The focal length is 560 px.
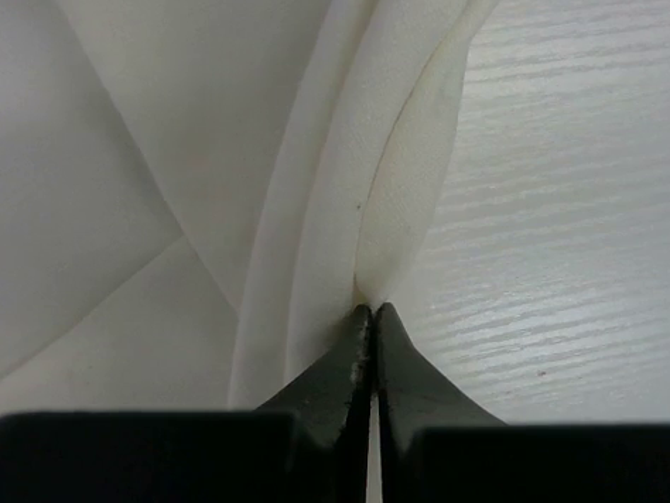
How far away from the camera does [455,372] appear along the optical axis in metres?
0.185

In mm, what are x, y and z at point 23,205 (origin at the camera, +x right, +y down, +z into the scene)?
(-98, -15, 182)

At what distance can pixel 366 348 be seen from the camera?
0.373 ft

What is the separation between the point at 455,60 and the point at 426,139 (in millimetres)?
26

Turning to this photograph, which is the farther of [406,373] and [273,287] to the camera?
[273,287]

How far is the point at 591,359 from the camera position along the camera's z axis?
183 mm

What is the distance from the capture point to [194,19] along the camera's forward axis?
0.567 ft

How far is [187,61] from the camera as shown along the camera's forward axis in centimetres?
17.5

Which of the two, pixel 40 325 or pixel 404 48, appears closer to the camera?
pixel 404 48

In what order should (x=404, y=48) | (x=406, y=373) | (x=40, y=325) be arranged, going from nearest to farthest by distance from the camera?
(x=406, y=373), (x=404, y=48), (x=40, y=325)

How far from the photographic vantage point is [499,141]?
0.574ft

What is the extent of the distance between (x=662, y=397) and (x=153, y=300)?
0.577 ft

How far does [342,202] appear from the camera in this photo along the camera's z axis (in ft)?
0.528

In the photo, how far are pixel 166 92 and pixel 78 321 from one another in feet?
0.260

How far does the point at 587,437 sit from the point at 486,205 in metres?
0.151

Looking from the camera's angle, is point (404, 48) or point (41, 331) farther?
point (41, 331)

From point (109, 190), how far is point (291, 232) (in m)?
0.060

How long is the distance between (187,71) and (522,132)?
0.108 meters

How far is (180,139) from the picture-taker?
0.582ft

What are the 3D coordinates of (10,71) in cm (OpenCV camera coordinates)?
(-10.0, -5.6, 17.7)

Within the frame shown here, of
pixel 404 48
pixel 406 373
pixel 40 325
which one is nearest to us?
pixel 406 373

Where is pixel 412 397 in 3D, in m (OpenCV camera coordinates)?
(0.012, 0.023, 0.086)

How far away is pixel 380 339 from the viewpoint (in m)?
0.116
